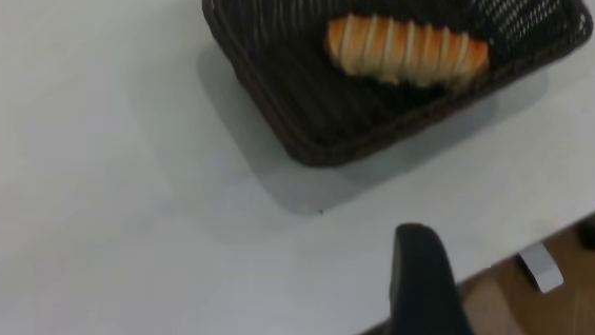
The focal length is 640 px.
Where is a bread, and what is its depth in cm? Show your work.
Position in the image: (392, 52)
Endpoints: (325, 41), (488, 65)
Size in the image = sqrt((488 - 325)^2 + (65 - 41)^2) = 165 px
True size ≈ 14.5 cm
Depth = focal length * true size / size in the image = 640 * 14.5 / 165 = 56.2 cm
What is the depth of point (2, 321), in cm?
48.4
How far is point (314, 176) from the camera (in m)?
0.56
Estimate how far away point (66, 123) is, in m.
0.57
